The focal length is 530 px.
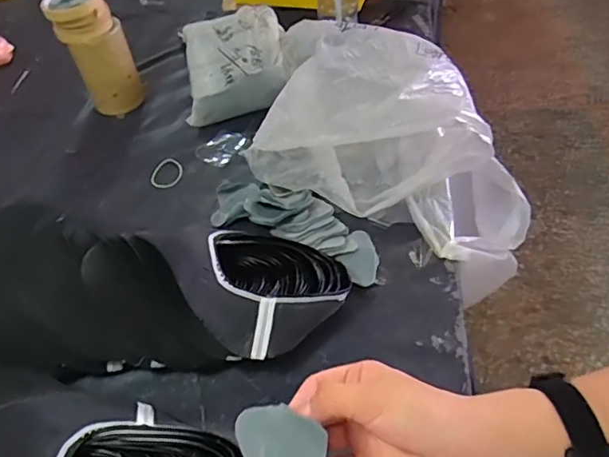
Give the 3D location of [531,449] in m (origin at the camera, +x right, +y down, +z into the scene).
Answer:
(0.132, 0.129, 0.317)

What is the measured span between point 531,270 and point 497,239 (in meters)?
0.713

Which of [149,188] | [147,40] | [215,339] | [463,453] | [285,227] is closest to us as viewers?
[463,453]

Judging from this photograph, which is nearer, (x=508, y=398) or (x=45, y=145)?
(x=508, y=398)

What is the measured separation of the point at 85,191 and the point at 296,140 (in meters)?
0.331

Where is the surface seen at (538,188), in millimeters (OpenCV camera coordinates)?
(755, -131, 1713)

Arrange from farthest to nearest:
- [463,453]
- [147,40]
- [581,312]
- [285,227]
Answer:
[581,312] > [147,40] > [285,227] > [463,453]

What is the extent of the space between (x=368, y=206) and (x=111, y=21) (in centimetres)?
51.7

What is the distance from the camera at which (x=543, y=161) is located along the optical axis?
1791mm

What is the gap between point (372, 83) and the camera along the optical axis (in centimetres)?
75.1

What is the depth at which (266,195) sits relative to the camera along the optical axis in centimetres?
70.6

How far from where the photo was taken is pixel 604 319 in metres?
1.394

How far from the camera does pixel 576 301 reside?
4.739ft

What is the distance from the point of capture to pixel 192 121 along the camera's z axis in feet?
2.856

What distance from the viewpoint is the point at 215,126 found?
0.884m

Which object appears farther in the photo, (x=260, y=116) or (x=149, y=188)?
(x=260, y=116)

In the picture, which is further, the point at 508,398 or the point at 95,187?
the point at 95,187

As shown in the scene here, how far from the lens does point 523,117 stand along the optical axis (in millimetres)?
1923

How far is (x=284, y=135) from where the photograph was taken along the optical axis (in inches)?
29.91

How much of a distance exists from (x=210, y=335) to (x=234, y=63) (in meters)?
0.519

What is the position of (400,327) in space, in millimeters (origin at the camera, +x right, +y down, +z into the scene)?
(110, 113, 617)

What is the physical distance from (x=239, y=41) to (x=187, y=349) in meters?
0.582

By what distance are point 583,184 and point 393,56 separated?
1214 millimetres
